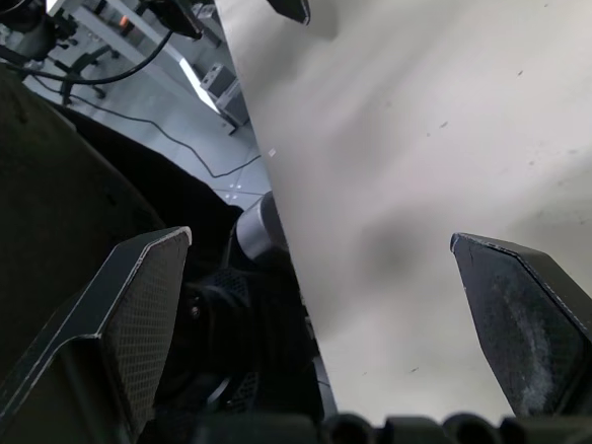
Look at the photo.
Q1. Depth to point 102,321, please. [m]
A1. 0.060 meters

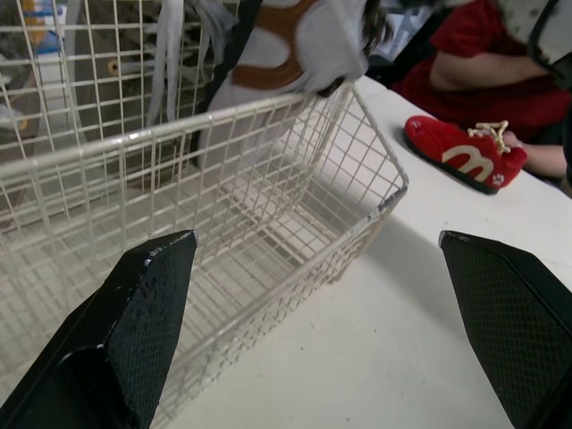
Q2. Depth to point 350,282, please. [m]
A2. 0.282 meters

